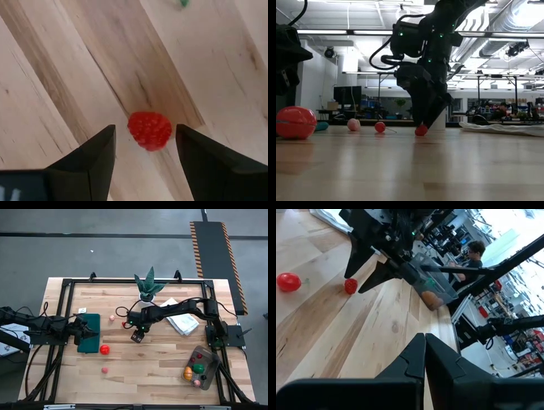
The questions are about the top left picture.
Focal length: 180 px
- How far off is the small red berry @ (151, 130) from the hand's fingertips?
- 0.5 centimeters.
